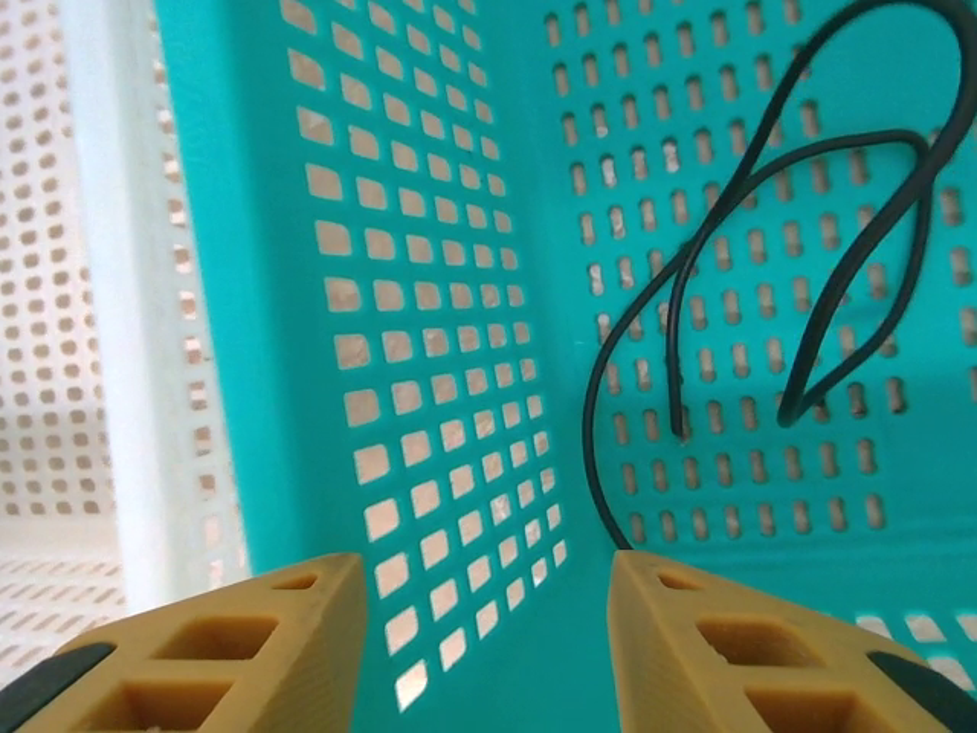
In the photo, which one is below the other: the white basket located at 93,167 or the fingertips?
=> the fingertips
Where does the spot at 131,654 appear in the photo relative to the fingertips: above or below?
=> below
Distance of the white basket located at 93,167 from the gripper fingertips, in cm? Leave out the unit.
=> 9.8
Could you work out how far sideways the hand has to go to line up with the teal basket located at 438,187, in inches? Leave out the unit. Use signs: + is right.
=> -0.5
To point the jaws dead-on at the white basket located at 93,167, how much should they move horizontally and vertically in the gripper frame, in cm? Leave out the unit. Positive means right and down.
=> -7.0, -5.6
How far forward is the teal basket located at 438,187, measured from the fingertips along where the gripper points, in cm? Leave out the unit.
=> 8.1
